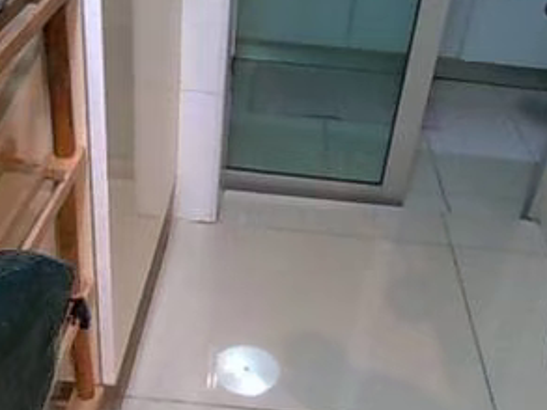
[INFO] the spot at (42,47) depth value: 67.8cm
[INFO] more distant of the spot at (83,297) / the spot at (19,135): the spot at (83,297)
[INFO] depth to the spot at (174,287): 122.0cm
[INFO] the spot at (105,215) vs the spot at (428,13) nearer camera: the spot at (105,215)
[INFO] the spot at (116,250) distance from viewpoint: 88.4cm
[INFO] est. distance the spot at (428,13) to the spot at (19,135): 85.5cm
